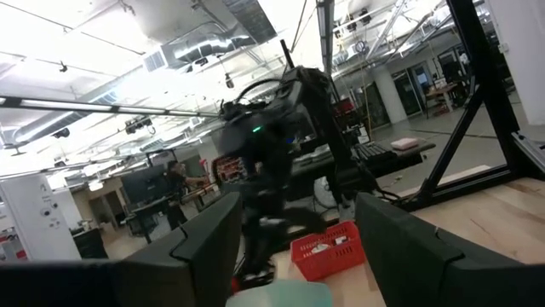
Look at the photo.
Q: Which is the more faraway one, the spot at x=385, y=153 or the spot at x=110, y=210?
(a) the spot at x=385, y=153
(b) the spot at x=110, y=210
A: b
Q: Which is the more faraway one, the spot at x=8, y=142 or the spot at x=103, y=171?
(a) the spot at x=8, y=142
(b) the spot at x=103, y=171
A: b
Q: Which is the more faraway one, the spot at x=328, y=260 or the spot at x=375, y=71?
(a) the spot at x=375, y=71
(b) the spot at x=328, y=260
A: a
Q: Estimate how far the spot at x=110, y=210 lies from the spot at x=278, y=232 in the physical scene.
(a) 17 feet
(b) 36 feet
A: a
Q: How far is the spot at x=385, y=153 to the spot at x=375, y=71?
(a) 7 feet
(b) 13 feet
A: b
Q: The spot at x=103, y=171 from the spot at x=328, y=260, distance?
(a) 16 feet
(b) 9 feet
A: a
